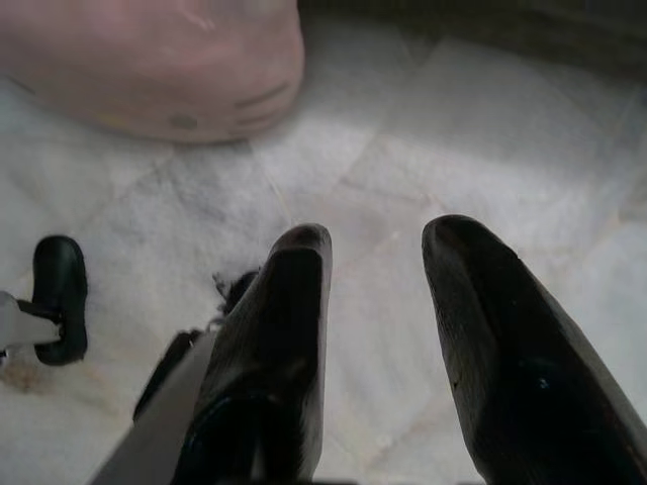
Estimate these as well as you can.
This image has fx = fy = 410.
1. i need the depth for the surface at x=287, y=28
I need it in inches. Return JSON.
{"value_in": 15.9}
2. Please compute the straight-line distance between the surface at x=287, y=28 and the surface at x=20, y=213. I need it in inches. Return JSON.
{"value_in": 19.7}
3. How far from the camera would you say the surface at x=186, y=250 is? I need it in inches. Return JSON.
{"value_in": 25.1}
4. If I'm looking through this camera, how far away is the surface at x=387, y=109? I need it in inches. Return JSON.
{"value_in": 25.4}
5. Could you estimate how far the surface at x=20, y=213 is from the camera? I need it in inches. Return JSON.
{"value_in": 24.1}
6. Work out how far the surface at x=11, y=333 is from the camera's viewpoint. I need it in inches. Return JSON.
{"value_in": 19.6}
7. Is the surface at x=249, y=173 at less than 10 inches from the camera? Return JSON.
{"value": false}
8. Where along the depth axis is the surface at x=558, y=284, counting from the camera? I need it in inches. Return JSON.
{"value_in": 26.3}
